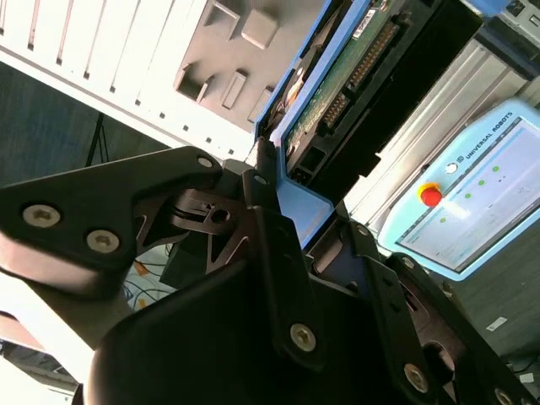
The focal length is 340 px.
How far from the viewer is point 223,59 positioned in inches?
18.06

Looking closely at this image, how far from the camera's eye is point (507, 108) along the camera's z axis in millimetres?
446

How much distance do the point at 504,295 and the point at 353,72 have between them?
2211mm

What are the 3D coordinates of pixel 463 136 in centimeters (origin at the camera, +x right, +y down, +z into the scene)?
(27.5, -9.0, 46.9)

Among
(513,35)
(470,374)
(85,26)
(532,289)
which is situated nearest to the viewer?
(470,374)

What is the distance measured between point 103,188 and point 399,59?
4.02 inches

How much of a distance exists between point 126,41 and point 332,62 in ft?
1.383

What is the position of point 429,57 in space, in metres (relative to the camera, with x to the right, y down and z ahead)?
(0.055, -0.048, 0.113)

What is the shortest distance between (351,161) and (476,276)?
78.44 inches

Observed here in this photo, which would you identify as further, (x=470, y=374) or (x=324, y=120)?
(x=324, y=120)

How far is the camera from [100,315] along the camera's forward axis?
2.65 inches

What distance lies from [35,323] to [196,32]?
17.90 inches

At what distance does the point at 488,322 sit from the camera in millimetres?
1956

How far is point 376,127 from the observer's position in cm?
12.6

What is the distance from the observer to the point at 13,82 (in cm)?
130.1

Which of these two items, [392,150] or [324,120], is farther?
[392,150]

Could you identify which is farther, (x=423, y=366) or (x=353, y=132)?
(x=353, y=132)

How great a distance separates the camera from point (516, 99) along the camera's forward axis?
443 millimetres

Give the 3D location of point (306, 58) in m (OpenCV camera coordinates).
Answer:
(0.023, -0.084, 0.199)

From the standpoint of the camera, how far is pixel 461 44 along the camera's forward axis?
0.361 ft

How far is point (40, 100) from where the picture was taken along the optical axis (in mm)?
1334

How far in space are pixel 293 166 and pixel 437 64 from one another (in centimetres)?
6.2

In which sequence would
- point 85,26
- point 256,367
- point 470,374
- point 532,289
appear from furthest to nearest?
point 532,289 > point 85,26 > point 470,374 > point 256,367
